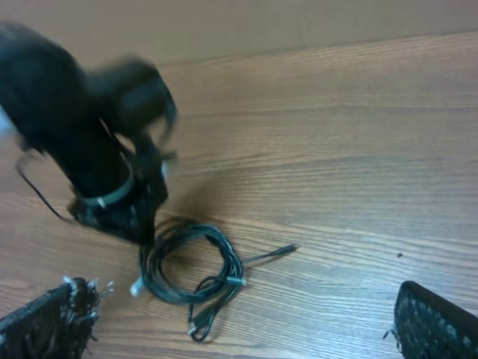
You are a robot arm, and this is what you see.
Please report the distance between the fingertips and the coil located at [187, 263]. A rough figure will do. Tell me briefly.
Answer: My estimate: 42 cm.
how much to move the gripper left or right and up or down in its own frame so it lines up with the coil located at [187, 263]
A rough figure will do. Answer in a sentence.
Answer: Go 10 cm to the left and 25 cm down.
